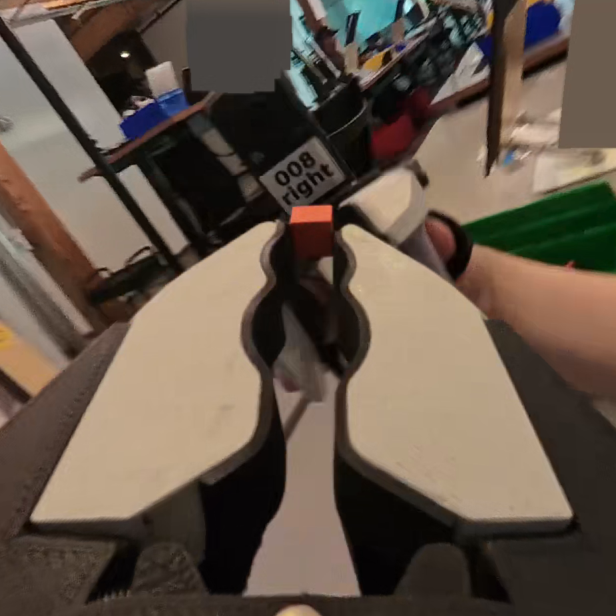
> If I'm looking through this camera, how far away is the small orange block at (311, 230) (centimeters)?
Approx. 13.1 centimetres
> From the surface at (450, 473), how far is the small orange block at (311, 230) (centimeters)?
Approx. 7.5 centimetres
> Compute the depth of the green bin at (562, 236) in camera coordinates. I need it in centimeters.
Approx. 60.4 centimetres
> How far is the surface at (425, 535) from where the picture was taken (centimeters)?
Approx. 6.8 centimetres
